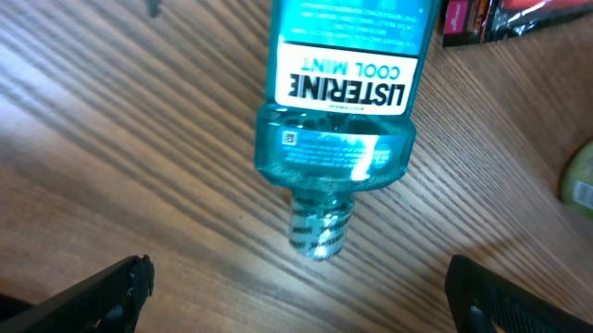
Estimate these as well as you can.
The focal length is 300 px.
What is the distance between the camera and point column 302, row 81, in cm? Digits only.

12.3

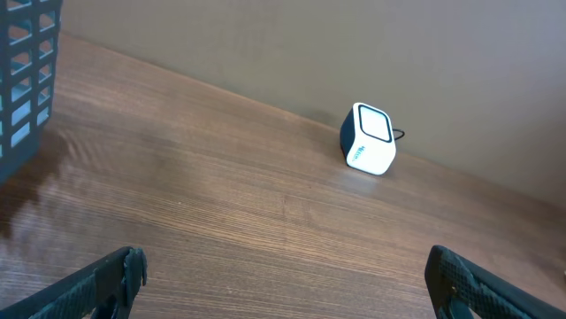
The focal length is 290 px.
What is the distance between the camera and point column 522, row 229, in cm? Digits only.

62.3

